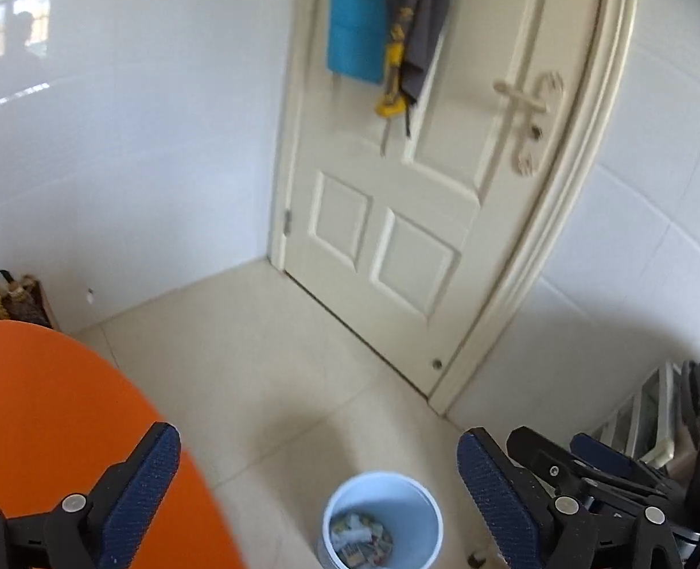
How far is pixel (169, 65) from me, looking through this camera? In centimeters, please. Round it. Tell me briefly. Approximately 67 centimeters.
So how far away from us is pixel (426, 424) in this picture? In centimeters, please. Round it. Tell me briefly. Looks like 101 centimeters.
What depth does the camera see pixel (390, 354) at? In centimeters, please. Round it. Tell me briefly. Roughly 120 centimeters from the viewpoint.
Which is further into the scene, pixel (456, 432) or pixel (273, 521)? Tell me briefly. Looks like pixel (456, 432).
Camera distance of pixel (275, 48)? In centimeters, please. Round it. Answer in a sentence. The camera is 83 centimeters from pixel (275, 48).
